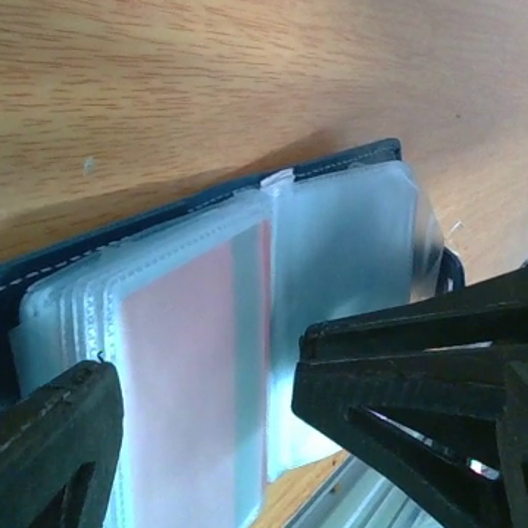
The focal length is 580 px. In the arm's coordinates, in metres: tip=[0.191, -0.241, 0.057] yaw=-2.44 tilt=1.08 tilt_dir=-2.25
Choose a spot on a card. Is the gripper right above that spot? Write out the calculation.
Card: at (178, 372)
Where the gripper would land: (166, 344)
Offset right in the picture ≈ 0.004 m
Offset up in the picture ≈ -0.008 m
Picture right, in the arm's axes = (cos(yaw), sin(yaw)) = (cos(-2.44), sin(-2.44)) = (-0.764, -0.645)
Picture up, in the arm's axes = (-sin(yaw), cos(yaw)) = (0.645, -0.764)
Move = offset right × picture right + offset up × picture up = 0.004 × (-0.764, -0.645) + (-0.008) × (0.645, -0.764) = (-0.008, 0.004) m
Goal = tip + move = (0.191, -0.241) + (-0.008, 0.004) = (0.183, -0.237) m
Length of the move = √((-0.008)² + 0.004²) = 0.009 m
Lined up (within 0.02 m)? 0.009 < 0.02, so yes
